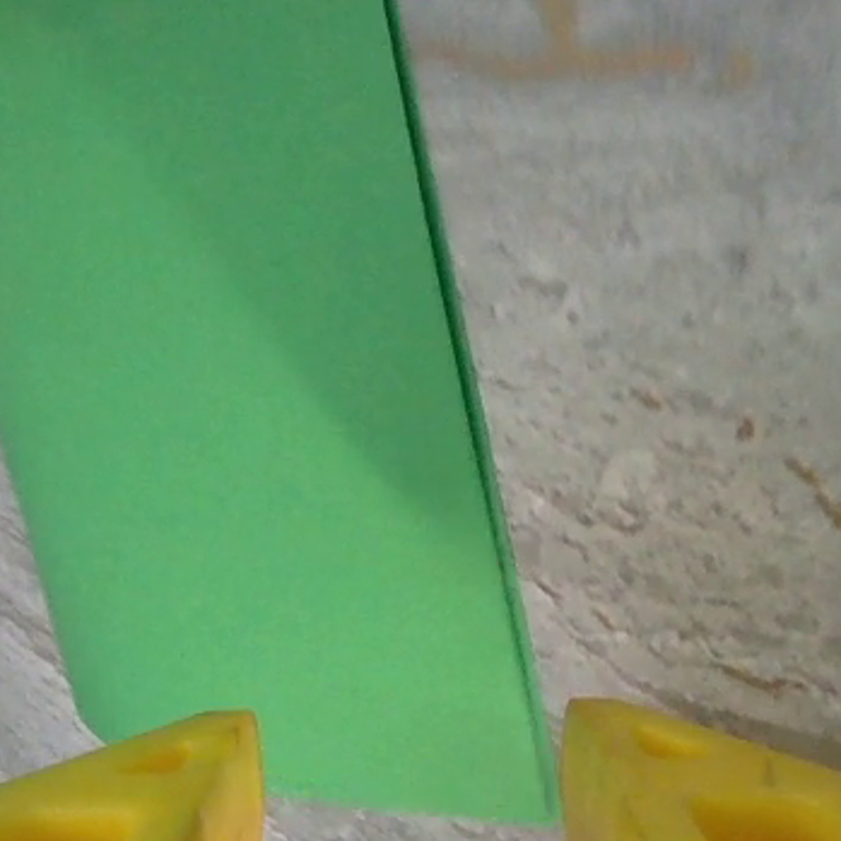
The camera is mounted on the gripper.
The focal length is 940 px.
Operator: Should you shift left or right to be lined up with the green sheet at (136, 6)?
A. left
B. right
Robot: A
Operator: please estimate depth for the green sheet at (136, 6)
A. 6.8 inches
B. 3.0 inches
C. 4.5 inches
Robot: C
